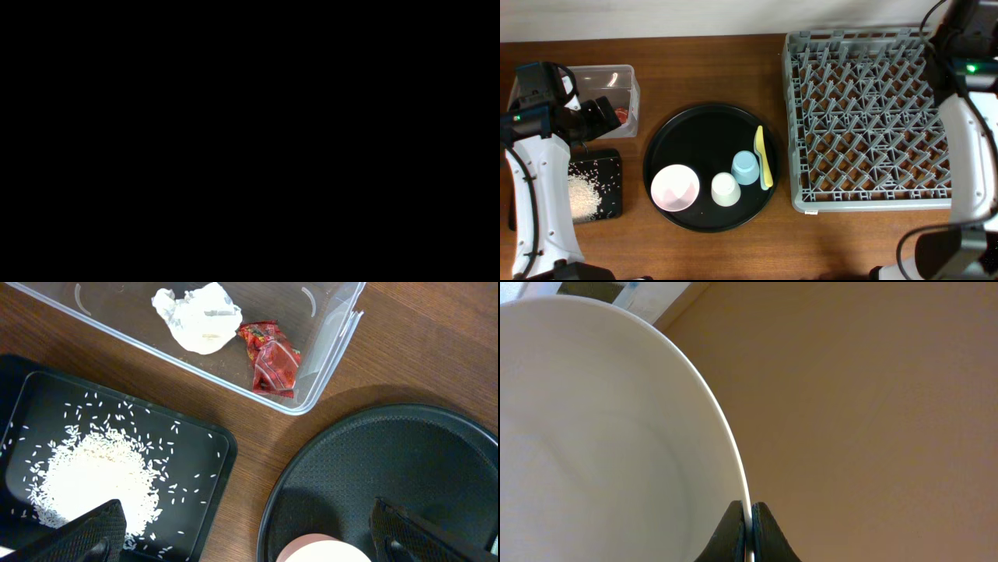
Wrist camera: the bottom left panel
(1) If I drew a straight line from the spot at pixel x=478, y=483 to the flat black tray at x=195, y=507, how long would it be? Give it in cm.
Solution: Around 37.0 centimetres.
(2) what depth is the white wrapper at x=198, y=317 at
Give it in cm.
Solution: Around 27.7 centimetres.
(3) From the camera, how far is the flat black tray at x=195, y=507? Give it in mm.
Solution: Around 304 millimetres.
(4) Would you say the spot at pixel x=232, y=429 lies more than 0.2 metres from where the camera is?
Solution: Yes.
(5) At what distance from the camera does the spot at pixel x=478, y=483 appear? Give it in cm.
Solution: Around 32.9 centimetres.
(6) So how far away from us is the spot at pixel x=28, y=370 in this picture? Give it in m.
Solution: Around 0.287 metres.
